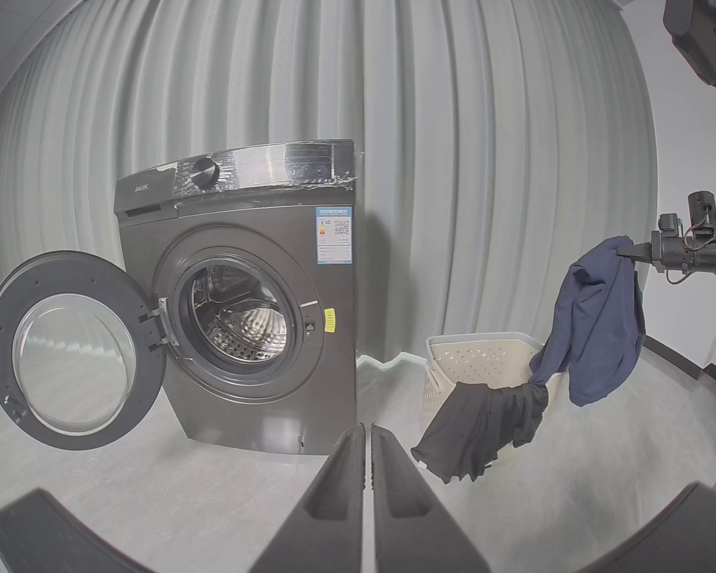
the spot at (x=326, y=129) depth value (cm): 88.6
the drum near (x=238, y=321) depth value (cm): 82.3
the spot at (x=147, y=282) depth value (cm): 48.1
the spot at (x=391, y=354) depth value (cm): 116.5
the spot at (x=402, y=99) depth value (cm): 83.6
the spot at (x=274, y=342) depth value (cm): 75.1
